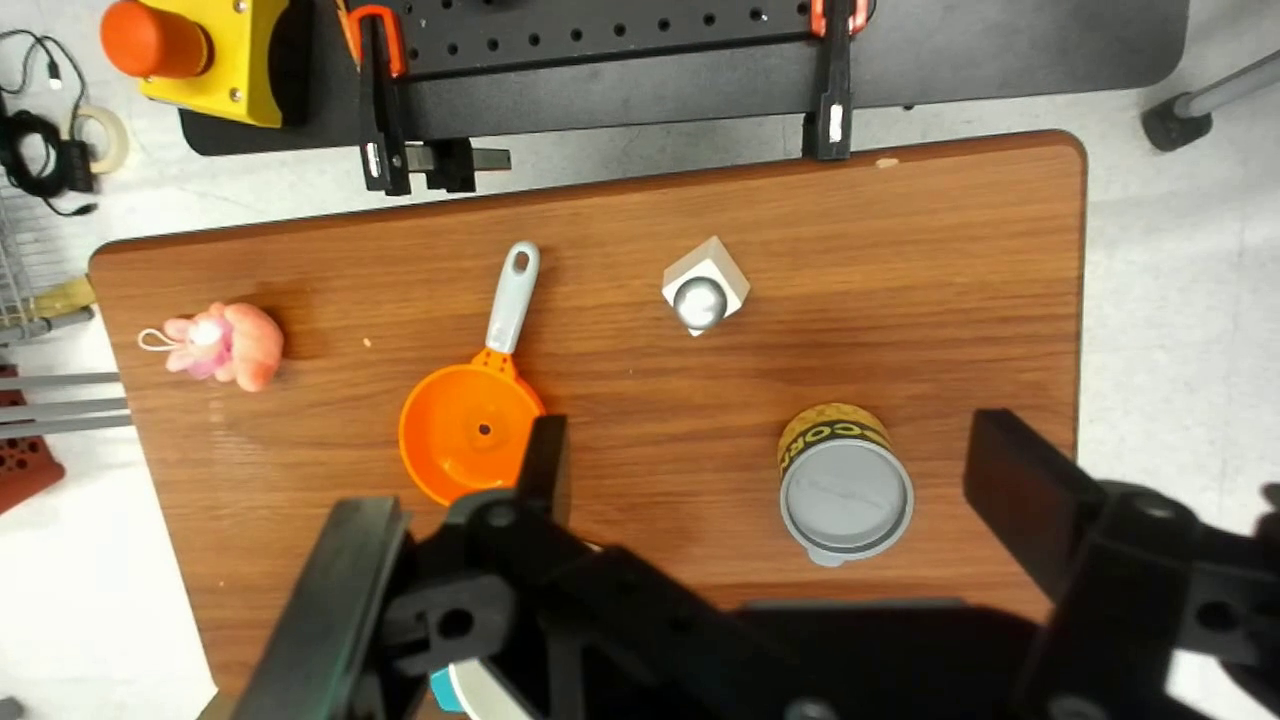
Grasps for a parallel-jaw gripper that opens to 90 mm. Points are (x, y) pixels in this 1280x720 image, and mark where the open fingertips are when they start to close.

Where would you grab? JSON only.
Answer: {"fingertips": [[762, 486], [921, 459]]}

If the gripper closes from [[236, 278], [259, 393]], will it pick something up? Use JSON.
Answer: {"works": true}

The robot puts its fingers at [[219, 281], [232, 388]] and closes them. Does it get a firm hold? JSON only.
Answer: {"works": true}

